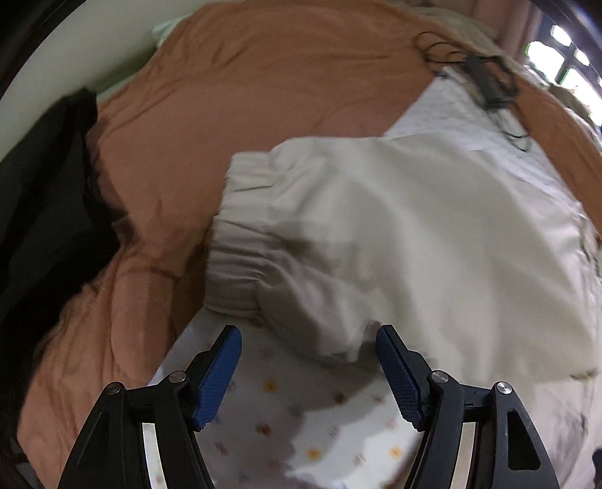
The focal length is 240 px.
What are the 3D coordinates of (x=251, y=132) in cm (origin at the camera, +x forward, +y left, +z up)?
(21.1, 4.7, 10.9)

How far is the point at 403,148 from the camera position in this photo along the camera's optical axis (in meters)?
0.181

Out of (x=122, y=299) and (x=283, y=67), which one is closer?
(x=122, y=299)

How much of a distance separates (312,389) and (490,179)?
0.671ft

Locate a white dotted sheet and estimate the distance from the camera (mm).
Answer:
[305, 435], 95 mm

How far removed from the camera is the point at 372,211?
14.3cm

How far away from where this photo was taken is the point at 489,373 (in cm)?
9.9

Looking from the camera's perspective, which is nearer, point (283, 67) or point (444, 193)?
point (444, 193)

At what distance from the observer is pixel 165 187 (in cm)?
16.7

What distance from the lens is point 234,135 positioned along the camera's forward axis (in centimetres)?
20.7

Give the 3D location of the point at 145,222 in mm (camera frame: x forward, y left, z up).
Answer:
(148, 113, 18)

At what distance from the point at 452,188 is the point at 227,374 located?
193mm

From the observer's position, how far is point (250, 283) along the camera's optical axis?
0.409 ft

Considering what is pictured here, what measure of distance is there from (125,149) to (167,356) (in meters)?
0.223

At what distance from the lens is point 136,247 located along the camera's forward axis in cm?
13.7

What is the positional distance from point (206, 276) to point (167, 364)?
0.056m

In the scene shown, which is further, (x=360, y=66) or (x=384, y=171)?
(x=360, y=66)

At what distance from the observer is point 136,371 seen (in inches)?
3.89
